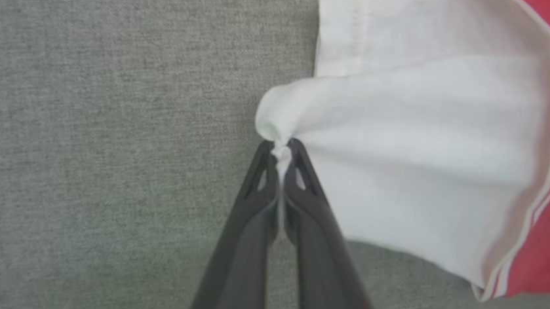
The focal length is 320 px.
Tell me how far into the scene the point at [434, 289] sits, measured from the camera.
15.1 cm
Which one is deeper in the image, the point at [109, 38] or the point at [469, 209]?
The point at [469, 209]
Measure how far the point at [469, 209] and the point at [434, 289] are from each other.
4.0 cm
